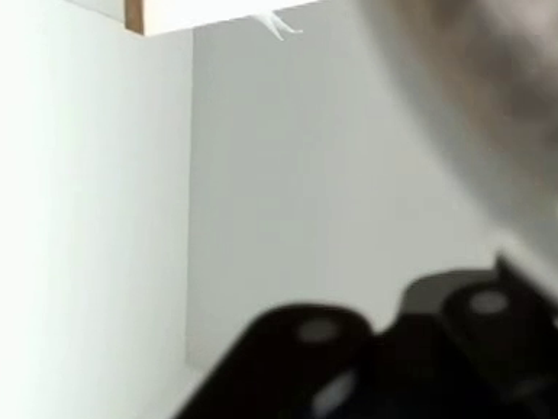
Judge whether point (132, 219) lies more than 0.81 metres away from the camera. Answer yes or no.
Yes

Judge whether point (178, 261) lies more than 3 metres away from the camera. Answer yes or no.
No

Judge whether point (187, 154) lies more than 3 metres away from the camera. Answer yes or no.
No

